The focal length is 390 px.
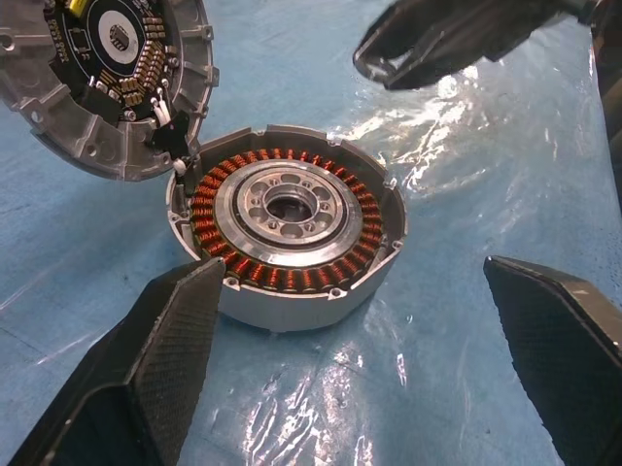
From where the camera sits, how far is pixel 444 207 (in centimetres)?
20.9

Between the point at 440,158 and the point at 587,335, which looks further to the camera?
the point at 440,158

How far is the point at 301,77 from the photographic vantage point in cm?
28.4

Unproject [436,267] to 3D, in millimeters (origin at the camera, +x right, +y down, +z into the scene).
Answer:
(58, 14, 179)

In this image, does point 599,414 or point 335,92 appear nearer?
point 599,414

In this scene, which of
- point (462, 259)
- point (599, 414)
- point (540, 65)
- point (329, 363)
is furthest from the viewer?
point (540, 65)

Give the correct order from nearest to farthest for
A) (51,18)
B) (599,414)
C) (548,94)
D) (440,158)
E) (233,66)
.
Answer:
1. (599,414)
2. (51,18)
3. (440,158)
4. (233,66)
5. (548,94)

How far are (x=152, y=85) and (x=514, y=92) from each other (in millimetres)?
312

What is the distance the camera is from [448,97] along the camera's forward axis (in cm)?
30.3

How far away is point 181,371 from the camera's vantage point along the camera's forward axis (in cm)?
7.5

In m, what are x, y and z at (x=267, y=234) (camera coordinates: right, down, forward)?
(-0.017, -0.001, 0.142)

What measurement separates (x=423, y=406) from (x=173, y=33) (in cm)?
16.8

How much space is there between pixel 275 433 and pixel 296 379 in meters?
0.019

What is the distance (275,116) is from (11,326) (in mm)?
175

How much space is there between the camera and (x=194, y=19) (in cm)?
15.1

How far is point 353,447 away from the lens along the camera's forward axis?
0.403 feet

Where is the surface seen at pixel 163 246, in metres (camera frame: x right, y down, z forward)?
(-0.064, 0.004, 0.163)

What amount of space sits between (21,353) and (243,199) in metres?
0.091

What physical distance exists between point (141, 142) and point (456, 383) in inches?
5.69

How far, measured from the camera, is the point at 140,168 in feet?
0.434

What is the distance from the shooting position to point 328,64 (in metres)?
0.306

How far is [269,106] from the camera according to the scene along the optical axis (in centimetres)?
25.0

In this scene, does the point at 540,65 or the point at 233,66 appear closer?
the point at 233,66
